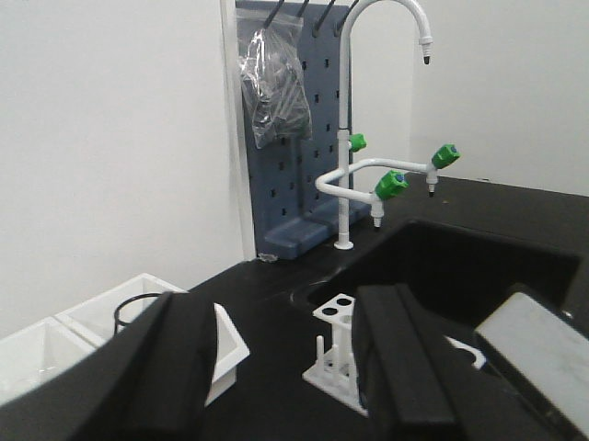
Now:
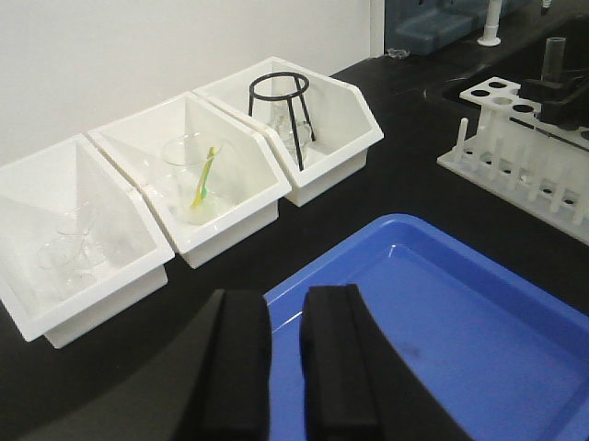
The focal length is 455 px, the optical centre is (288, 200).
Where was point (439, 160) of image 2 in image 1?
[304, 375]
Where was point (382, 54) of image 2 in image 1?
[254, 258]
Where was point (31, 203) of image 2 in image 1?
out of view
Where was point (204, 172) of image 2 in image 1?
hidden
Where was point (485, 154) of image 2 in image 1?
[344, 367]
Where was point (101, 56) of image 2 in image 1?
out of view
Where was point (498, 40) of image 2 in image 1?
[351, 244]
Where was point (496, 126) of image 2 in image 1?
[348, 339]
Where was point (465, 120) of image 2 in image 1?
[320, 338]
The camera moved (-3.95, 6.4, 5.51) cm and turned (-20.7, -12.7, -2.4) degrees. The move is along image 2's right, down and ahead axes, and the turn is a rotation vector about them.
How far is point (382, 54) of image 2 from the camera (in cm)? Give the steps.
Same point in image 1: (254, 258)
Lens distortion: small
Without the rotation = (254, 258) rotated by (20.7, 12.7, 2.4) degrees = (358, 91)
Shift in y = 91 - 54 = 37 px
Pixels from centre = 91 - 200 = -109 px
Depth = (focal length * move down - pixels from centre * move ahead) / shift = (455 * 6.4 - (-109) * 5.51) / 37 = (2912 - (-600.59)) / 37 = 3512.59 / 37 = 94.9 cm
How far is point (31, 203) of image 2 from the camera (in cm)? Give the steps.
Same point in image 1: out of view, so can't triangulate
Depth ~ 58.9 cm
